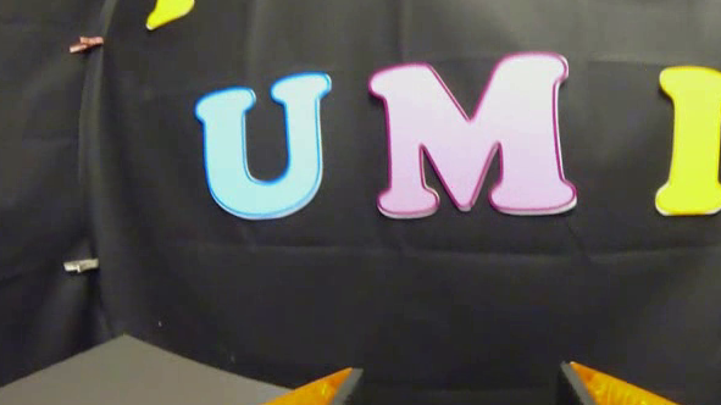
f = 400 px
Question: Compare the depth of point column 138, row 70 and point column 700, row 68; which is closer to the camera?
Answer: point column 700, row 68

Question: Please give distance of point column 491, row 142 from point column 336, row 94. I need it in m. A rough figure will do.
Answer: 0.30 meters

Question: Distance between point column 517, row 115 and point column 392, row 217 please
I need it in m. A rough figure will do.
Answer: 0.31 meters

Question: Compare the depth of point column 517, row 115 and point column 392, row 217. Which is farther?
Answer: point column 392, row 217

